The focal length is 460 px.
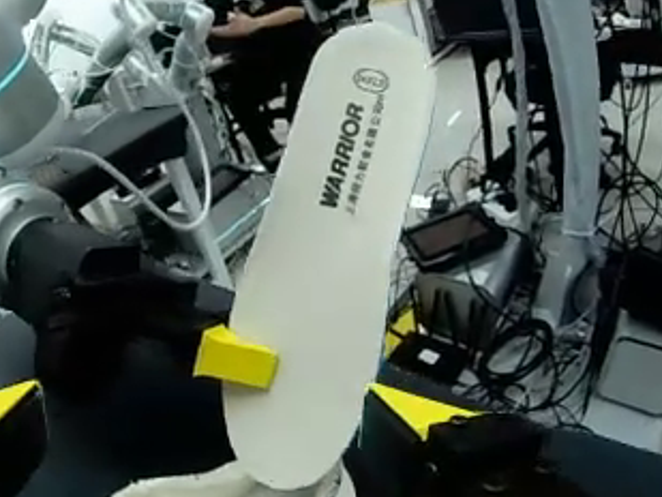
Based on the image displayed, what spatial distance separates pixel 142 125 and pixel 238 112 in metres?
1.25

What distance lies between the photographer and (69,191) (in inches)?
43.93

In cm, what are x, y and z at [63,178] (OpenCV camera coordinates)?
(-74.9, -20.0, 110.9)

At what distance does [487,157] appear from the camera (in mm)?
1431

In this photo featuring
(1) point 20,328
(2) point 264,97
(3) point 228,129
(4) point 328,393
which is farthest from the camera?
(2) point 264,97

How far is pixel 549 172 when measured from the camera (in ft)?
5.92

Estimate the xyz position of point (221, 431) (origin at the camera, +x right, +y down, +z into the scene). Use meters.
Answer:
(-0.086, 0.157, 0.355)

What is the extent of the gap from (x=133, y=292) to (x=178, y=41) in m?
1.70

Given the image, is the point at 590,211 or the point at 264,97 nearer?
the point at 590,211

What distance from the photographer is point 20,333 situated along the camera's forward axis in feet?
1.71

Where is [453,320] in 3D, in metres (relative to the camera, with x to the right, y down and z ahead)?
(0.330, 0.186, 1.163)

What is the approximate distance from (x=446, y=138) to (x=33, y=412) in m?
2.72

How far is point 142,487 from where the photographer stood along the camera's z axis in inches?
8.34

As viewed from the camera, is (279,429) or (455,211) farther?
(455,211)

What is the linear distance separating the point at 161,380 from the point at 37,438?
1.153 feet

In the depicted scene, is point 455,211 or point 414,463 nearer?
point 414,463

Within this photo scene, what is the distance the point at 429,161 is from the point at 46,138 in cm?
224.4

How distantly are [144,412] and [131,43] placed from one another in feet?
4.11

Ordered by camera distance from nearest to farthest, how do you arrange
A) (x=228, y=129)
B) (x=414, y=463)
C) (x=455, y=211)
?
(x=414, y=463) < (x=455, y=211) < (x=228, y=129)

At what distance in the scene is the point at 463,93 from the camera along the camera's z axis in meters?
3.15

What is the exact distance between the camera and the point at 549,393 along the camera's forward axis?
982mm

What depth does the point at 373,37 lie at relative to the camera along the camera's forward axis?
0.22m

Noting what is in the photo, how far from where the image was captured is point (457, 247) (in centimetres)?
113.3
